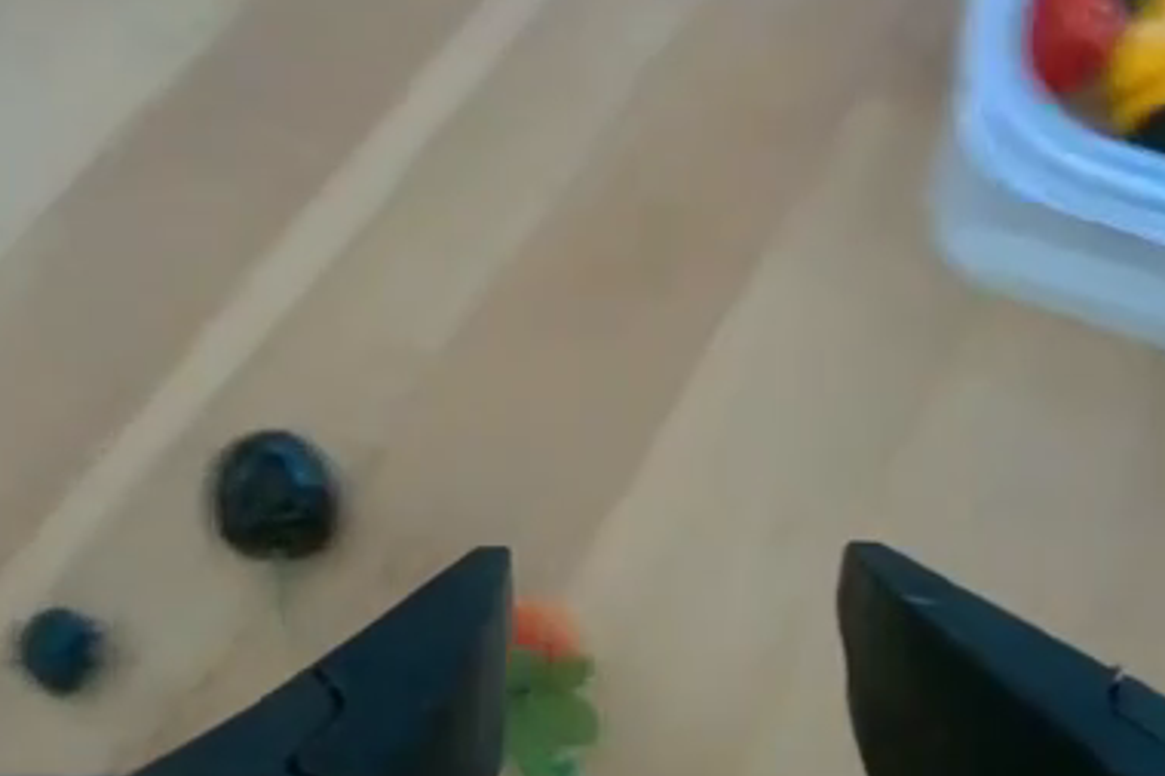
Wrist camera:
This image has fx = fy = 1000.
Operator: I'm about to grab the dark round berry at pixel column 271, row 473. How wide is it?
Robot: approx. 0.022 m
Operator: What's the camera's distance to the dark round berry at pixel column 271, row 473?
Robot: approx. 0.176 m
